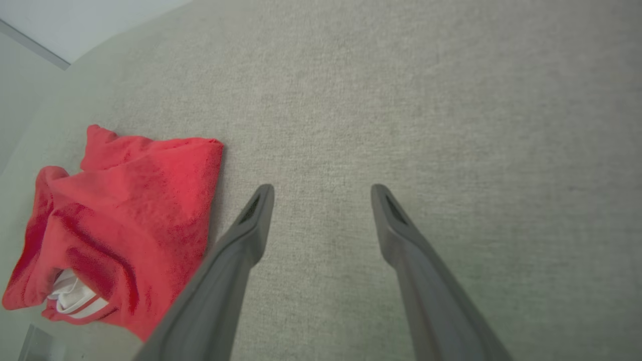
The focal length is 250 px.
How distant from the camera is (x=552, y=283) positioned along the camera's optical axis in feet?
0.36

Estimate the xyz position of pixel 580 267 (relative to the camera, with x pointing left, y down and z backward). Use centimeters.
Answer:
(-12.3, 4.3, -10.9)

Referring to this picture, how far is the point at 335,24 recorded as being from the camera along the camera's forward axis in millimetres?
215

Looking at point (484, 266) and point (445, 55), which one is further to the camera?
point (445, 55)

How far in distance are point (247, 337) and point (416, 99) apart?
19.1 cm

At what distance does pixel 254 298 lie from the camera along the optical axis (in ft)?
0.52

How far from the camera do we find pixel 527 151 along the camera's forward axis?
0.428ft

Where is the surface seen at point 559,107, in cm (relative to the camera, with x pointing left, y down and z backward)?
(-13.5, -3.9, -13.2)

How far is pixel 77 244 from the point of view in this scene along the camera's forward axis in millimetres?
171

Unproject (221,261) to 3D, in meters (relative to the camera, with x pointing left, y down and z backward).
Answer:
(0.029, 0.025, -0.071)

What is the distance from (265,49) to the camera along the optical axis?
23.6 centimetres

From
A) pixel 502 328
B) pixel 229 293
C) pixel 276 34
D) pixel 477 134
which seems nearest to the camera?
pixel 229 293

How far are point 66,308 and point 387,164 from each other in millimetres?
271

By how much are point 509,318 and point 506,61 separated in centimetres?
14.9

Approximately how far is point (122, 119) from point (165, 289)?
228mm

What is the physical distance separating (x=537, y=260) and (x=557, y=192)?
3.7 cm

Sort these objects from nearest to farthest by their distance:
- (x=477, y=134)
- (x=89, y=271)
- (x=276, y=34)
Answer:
(x=477, y=134), (x=89, y=271), (x=276, y=34)

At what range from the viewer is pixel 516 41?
154 millimetres

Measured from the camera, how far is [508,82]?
14.6cm

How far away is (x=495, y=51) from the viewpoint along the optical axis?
0.511ft

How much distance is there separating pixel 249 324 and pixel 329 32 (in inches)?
9.33

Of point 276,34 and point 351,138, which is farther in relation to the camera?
point 276,34

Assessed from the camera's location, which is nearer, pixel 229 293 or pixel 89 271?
pixel 229 293
